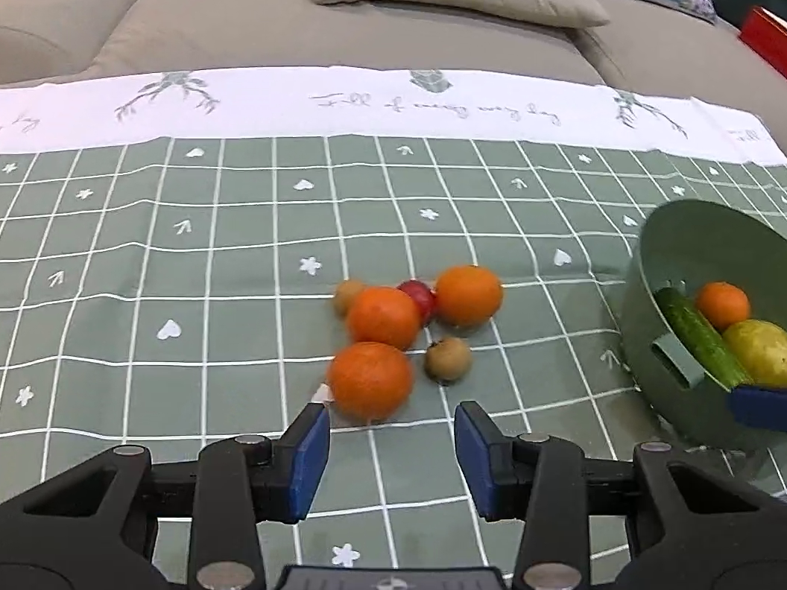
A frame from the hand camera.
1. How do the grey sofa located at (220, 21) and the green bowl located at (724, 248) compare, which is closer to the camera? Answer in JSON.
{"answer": "green bowl"}
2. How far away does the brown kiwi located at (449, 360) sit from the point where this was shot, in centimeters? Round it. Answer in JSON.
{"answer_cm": 32}
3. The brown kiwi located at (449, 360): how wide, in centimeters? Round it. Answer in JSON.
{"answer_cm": 3}
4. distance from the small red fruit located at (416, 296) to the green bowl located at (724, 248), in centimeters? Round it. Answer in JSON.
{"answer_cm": 25}
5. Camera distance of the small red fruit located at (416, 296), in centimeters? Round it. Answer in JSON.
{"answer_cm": 35}
